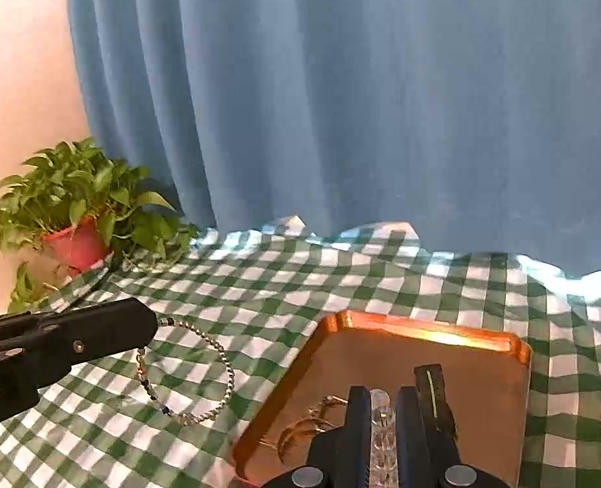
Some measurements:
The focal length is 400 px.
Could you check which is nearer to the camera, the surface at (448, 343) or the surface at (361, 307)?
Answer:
the surface at (448, 343)
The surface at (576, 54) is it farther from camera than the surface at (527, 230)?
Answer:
no
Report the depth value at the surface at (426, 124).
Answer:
19.6 inches
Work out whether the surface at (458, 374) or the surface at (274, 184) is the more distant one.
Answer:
the surface at (274, 184)
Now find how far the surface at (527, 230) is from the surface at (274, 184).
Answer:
18.1 inches
